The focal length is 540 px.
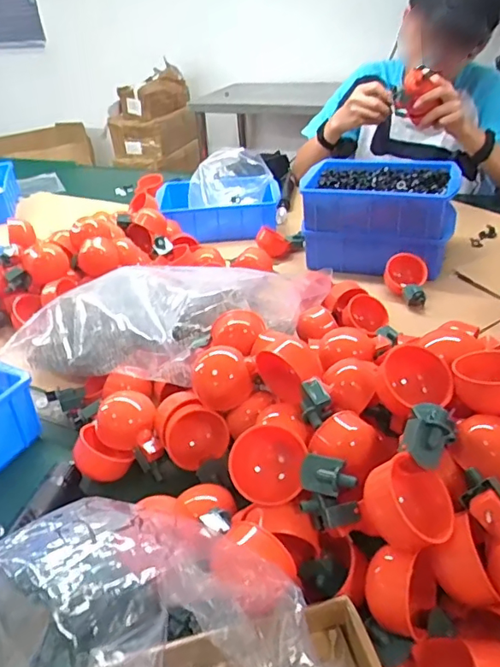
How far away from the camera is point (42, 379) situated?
28.77 inches

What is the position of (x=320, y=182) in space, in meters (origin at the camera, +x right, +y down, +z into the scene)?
(0.126, -0.271, 0.959)

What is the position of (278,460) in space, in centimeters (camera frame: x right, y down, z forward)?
(2.3, 10.5, 44.4)

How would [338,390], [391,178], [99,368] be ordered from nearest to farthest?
[338,390] → [99,368] → [391,178]

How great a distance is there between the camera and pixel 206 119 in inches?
92.59

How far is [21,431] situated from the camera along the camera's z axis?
1.987 ft

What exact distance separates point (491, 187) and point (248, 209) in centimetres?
54.9

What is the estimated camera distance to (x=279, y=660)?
353mm

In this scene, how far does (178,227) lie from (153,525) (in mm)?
752

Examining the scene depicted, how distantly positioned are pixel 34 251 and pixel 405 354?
0.58 m

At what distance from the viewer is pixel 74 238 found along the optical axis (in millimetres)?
853

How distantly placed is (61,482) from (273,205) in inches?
27.48

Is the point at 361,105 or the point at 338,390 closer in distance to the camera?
the point at 338,390

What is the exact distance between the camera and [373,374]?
48.8 cm

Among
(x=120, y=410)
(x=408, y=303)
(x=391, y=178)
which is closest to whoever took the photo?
(x=120, y=410)

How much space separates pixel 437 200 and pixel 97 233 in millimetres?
534

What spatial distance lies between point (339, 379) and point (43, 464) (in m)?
0.37

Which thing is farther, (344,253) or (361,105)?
(361,105)

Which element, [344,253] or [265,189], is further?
[265,189]

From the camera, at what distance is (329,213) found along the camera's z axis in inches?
34.70

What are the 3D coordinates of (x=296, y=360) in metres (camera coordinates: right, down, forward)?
(0.042, 0.024, 0.487)

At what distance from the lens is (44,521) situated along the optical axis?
1.120ft

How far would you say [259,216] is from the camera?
1063 millimetres
